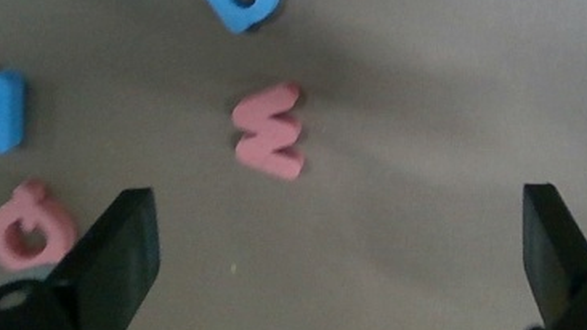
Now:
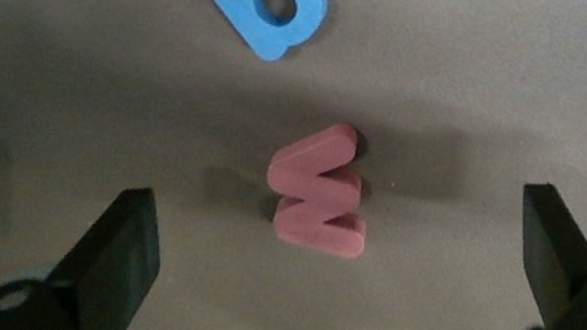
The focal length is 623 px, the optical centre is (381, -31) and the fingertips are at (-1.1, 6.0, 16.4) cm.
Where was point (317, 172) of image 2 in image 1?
[268, 115]
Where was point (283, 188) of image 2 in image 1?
[242, 125]
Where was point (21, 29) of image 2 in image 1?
[68, 2]
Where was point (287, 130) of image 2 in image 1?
[248, 84]
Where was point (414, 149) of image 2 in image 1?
[344, 101]
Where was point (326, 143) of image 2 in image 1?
[275, 94]
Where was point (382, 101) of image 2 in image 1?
[319, 65]
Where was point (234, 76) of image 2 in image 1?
[211, 41]
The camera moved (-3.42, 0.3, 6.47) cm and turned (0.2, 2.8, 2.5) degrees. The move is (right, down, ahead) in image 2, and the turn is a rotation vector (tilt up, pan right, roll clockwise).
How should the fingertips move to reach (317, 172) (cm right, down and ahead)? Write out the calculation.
Same point in image 1: (268, 115)
Lens distortion: small
Corrected for the turn = (268, 115) rotated by (-0.2, -2.8, -2.5) degrees = (243, 124)
Parallax in x = 243 - 317 = -74 px
Pixels from centre = 243 - 381 = -138 px
Depth = (focal length * move right - pixels from centre * move ahead) / parallax = (623 * (-3.42) - (-138) * 6.47) / (-74) = (-2130.66 - (-892.86)) / (-74) = -1237.8 / (-74) = 16.7 cm
Right of the camera = (x - centre x) * depth / focal length = (317 - 381) * 16.7 / 623 = -1.7 cm
Down from the camera = (y - centre y) * depth / focal length = (172 - (-31)) * 16.7 / 623 = 5.4 cm
Offset = (right, down, depth) - fingertips = (-1.7, 5.4, 16.7) - (-1.1, 6.0, 16.4) = (-0.6, -0.6, 0.3) cm
Would the fingertips close on that exact spot? yes
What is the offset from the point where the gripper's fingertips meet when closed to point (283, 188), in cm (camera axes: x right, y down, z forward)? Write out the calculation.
Same point in image 1: (242, 125)
Lens distortion: small
Corrected for the turn = (242, 125) rotated by (-0.2, -2.8, -2.5) degrees = (217, 136)
Parallax in x = 217 - 283 = -66 px
Pixels from centre = 217 - 381 = -164 px
Depth = (focal length * move right - pixels from centre * move ahead) / parallax = (623 * (-3.42) - (-164) * 6.47) / (-66) = (-2130.66 - (-1061.08)) / (-66) = -1069.58 / (-66) = 16.2 cm
Right of the camera = (x - centre x) * depth / focal length = (283 - 381) * 16.2 / 623 = -2.5 cm
Down from the camera = (y - centre y) * depth / focal length = (188 - (-31)) * 16.2 / 623 = 5.7 cm
Offset = (right, down, depth) - fingertips = (-2.5, 5.7, 16.2) - (-1.1, 6.0, 16.4) = (-1.4, -0.3, -0.2) cm
Would the fingertips close on that exact spot? yes
